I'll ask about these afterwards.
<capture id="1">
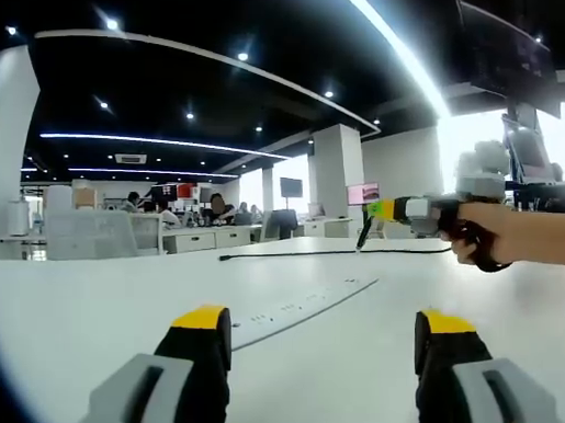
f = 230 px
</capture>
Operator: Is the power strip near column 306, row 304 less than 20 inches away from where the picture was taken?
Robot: Yes
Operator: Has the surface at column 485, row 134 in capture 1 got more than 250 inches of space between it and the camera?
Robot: No
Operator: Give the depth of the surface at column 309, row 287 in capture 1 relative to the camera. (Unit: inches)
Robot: Close to 13.4 inches.
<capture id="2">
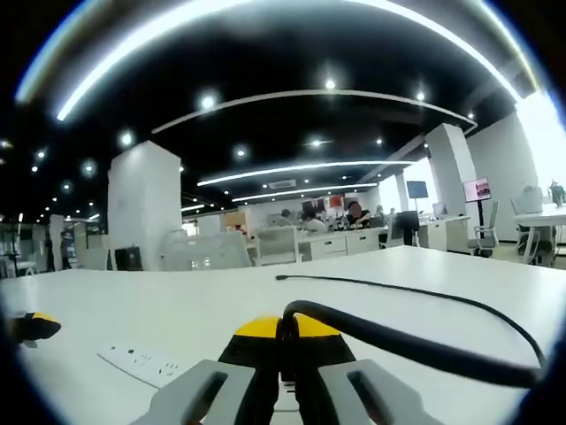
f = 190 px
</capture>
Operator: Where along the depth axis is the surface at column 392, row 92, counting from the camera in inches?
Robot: It's roughly 82.4 inches from the lens.
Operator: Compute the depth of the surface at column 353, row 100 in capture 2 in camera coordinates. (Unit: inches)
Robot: About 96.1 inches from the camera.
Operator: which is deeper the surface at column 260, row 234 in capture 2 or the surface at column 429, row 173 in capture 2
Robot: The surface at column 429, row 173 in capture 2.
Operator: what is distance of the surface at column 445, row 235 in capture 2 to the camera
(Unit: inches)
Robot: The surface at column 445, row 235 in capture 2 sits about 76.0 inches away.
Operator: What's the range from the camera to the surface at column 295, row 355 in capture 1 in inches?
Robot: Estimated at 6.5 inches.
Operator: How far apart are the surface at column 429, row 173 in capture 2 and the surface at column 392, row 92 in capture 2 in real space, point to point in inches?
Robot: That's roughly 134.3 inches.
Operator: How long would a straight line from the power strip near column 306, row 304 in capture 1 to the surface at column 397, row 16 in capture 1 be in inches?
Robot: My estimate is 110.4 inches.
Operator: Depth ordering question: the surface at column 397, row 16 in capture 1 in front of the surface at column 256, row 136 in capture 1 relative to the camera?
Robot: Yes
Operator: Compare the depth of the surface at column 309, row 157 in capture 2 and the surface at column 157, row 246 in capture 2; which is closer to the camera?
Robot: The surface at column 157, row 246 in capture 2, by the look of it.
